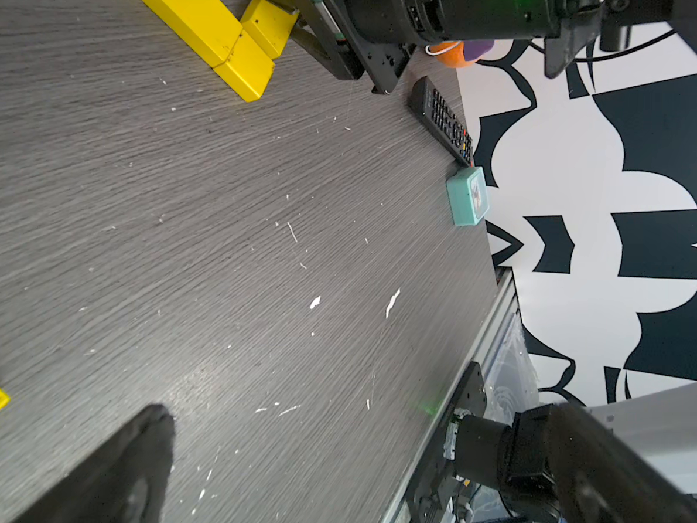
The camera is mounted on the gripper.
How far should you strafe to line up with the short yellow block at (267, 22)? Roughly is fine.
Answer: left: 6 centimetres
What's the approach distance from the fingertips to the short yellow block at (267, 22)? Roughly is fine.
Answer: 23 centimetres
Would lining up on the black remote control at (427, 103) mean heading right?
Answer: yes
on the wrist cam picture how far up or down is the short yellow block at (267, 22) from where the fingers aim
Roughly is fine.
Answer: up: 7 centimetres
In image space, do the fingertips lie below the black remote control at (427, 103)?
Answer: yes
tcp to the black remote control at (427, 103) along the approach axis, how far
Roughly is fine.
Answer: 38 centimetres
